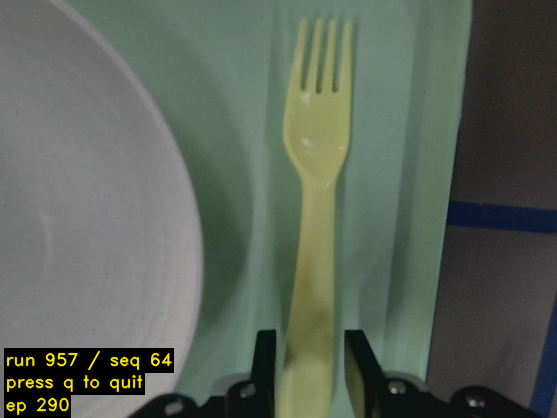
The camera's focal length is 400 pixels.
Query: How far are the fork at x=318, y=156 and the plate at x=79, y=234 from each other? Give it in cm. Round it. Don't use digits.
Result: ten centimetres
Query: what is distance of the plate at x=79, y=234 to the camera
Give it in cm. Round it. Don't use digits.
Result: sixteen centimetres
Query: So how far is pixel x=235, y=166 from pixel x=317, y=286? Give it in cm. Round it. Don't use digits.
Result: six centimetres
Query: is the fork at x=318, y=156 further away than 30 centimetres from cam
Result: no
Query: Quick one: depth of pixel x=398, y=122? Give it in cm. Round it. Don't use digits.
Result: sixteen centimetres
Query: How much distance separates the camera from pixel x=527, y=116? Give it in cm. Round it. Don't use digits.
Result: sixteen centimetres
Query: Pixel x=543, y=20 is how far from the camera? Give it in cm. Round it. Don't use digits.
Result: fifteen centimetres
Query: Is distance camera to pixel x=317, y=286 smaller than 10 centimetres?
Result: no
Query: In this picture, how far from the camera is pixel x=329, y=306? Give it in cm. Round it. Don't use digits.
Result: sixteen centimetres
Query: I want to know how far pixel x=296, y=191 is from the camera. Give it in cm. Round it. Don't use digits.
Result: sixteen centimetres
